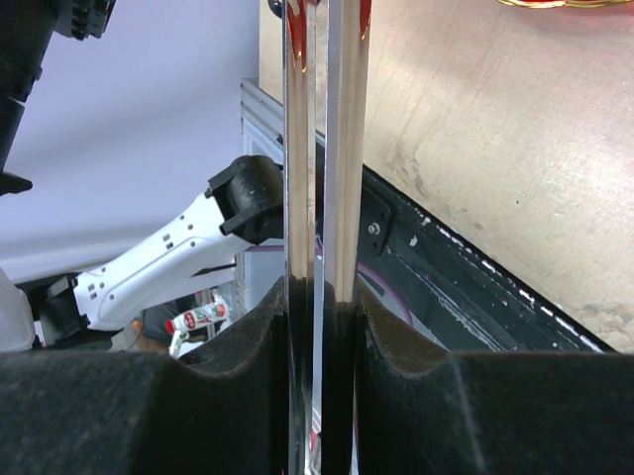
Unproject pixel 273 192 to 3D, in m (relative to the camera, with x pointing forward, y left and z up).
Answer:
(0.391, 0.050, 0.050)

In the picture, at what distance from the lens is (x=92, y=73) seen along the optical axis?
0.53 m

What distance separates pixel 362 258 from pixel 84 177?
0.48 m

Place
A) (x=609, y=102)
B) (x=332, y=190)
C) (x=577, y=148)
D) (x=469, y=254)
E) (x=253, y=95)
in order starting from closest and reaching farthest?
(x=332, y=190) < (x=609, y=102) < (x=577, y=148) < (x=469, y=254) < (x=253, y=95)

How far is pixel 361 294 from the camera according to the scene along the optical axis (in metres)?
0.12

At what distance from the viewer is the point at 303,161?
0.10 m

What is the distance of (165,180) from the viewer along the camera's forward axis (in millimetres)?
699

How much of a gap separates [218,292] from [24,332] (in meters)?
1.01

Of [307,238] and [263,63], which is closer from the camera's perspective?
[307,238]

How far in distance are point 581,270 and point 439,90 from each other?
0.18 meters

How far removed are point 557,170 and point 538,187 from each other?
0.02m

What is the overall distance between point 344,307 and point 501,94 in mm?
251

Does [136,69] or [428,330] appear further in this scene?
[136,69]

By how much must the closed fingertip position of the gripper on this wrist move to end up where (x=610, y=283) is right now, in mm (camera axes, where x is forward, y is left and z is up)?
(102, -189, -11)

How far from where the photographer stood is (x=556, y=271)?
0.923 ft

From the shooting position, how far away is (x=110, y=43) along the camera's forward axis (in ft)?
1.70

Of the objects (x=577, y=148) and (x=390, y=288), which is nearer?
(x=577, y=148)

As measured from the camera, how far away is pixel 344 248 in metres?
0.10

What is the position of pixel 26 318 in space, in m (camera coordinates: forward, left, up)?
(0.380, 0.294, -0.075)

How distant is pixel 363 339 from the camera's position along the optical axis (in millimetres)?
93

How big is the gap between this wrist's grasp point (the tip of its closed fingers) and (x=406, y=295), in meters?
0.29

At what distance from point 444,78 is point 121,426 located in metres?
0.34

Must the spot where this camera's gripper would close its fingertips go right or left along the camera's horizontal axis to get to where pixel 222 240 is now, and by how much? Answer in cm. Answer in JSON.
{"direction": "left", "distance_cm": 10.2}

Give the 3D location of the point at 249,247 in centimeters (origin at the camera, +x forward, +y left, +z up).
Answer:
(43.8, 8.4, -0.6)

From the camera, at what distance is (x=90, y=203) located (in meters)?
0.67

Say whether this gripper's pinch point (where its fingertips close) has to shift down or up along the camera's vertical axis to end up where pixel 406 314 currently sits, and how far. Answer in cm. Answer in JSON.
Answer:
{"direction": "down", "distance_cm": 6.3}

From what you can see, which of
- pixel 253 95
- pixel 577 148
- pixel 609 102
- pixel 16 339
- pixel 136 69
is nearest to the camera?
pixel 609 102
